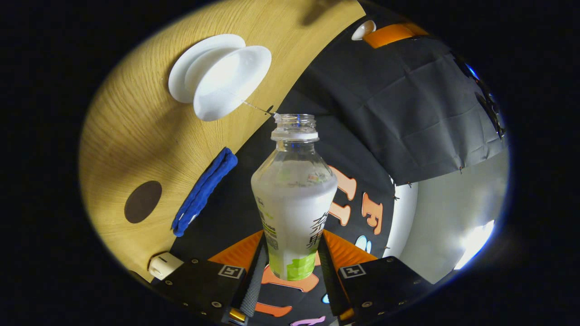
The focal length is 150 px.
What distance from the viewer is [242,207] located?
1.614 feet

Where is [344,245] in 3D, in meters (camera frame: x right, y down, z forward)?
(0.041, 0.069, 0.092)

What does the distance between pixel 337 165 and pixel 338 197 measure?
0.185 meters

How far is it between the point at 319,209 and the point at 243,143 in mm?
539

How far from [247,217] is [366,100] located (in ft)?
3.203

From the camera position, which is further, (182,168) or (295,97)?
(295,97)

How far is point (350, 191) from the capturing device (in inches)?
28.80

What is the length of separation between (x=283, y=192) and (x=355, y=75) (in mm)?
1026

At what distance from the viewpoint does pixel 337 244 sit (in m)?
0.094

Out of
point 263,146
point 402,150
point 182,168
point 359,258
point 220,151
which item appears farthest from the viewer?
point 402,150

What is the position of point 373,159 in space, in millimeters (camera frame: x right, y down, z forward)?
(624, -66, 985)

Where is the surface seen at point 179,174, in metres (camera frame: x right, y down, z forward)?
(-0.202, 0.017, 0.205)

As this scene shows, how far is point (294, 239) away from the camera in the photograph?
8.5 centimetres

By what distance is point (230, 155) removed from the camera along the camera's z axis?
0.379 metres

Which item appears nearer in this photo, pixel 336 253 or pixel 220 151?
pixel 336 253

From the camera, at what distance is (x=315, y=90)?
2.407 ft

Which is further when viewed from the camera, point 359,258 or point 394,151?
point 394,151

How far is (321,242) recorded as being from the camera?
0.108 m

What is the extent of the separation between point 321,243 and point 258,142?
0.572 metres

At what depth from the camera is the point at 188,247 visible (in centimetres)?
35.3

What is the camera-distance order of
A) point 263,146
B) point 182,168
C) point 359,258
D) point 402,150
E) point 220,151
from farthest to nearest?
point 402,150 > point 263,146 > point 220,151 > point 182,168 > point 359,258

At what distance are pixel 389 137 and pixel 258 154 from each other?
2.884ft

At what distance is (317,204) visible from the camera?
0.074 m
